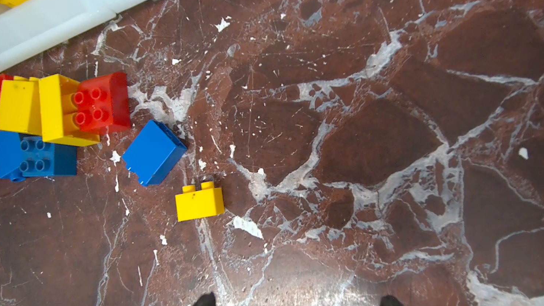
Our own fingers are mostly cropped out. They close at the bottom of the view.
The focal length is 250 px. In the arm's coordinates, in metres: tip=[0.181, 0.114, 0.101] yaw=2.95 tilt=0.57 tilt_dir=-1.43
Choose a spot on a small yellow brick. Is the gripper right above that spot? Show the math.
Small yellow brick: at (198, 201)
Going straight down, the gripper lands at: (317, 243)
Gap right in the image ≈ -0.088 m
Gap up in the image ≈ 0.029 m
Image right, in the arm's axes = (cos(yaw), sin(yaw)) = (cos(2.95), sin(2.95)) = (-0.982, 0.190)
Image up, in the arm's axes = (-sin(yaw), cos(yaw)) = (-0.190, -0.982)
Move = gap right * image right + gap up * image up = -0.088 * (-0.982, 0.190) + 0.029 * (-0.190, -0.982) = (0.081, -0.045) m
Target = tip + move = (0.181, 0.114) + (0.081, -0.045) = (0.262, 0.069) m
Length of the move = sqrt(0.081^2 + (-0.045)^2) = 0.093 m
Lined up (within 0.02 m)? 0.093 >= 0.02, so no
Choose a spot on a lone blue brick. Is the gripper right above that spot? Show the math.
Lone blue brick: at (153, 151)
Going straight down, the gripper lands at: (317, 243)
Gap right in the image ≈ -0.127 m
Gap up in the image ≈ 0.065 m
Image right, in the arm's axes = (cos(yaw), sin(yaw)) = (cos(2.95), sin(2.95)) = (-0.982, 0.190)
Image up, in the arm's axes = (-sin(yaw), cos(yaw)) = (-0.190, -0.982)
Move = gap right * image right + gap up * image up = -0.127 * (-0.982, 0.190) + 0.065 * (-0.190, -0.982) = (0.112, -0.088) m
Target = tip + move = (0.181, 0.114) + (0.112, -0.088) = (0.293, 0.026) m
Length of the move = sqrt(0.112^2 + (-0.088)^2) = 0.142 m
Lined up (within 0.02 m)? 0.142 >= 0.02, so no
